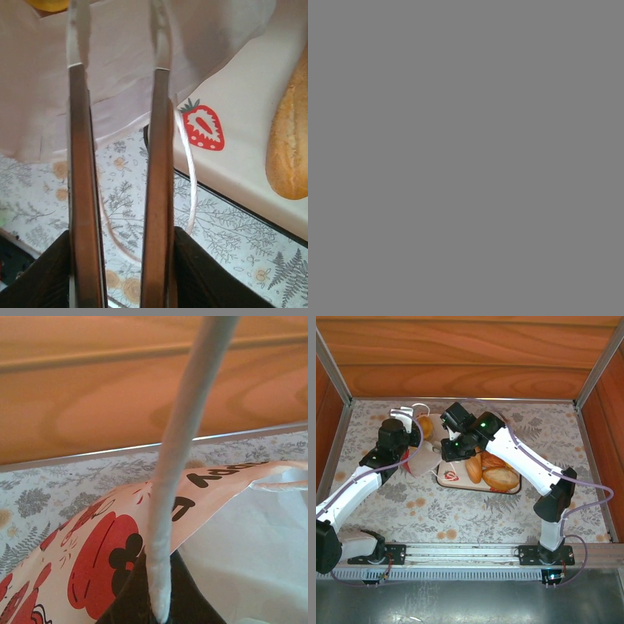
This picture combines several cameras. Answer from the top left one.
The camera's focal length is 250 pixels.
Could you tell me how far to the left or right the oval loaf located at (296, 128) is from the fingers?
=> 161 mm to the right.
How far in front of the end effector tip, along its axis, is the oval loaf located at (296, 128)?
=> 143 mm.
